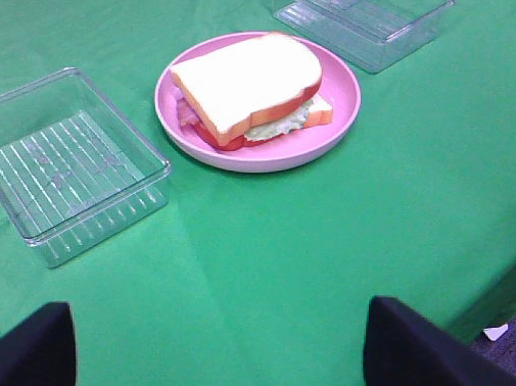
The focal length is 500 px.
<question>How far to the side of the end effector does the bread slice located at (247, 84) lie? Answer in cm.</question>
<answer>3.5 cm to the right</answer>
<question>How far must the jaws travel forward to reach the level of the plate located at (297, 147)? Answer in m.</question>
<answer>~0.385 m</answer>
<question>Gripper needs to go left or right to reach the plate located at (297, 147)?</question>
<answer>Right</answer>
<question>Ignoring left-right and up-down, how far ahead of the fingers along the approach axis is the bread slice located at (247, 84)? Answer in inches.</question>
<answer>~15.7 in</answer>
